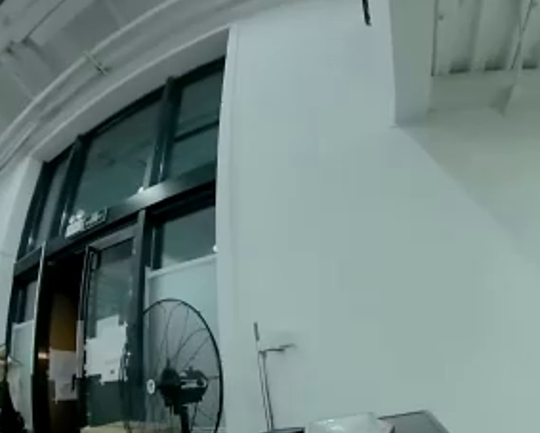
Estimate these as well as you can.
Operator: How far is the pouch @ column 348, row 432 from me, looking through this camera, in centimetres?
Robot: 45.2
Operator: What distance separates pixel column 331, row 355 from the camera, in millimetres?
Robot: 1156
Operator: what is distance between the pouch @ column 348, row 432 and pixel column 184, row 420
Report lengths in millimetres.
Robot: 960
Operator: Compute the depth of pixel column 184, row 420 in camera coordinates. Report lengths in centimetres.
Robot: 107.3
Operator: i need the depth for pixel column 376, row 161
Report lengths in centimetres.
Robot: 156.8
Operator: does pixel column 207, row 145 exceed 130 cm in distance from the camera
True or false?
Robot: true
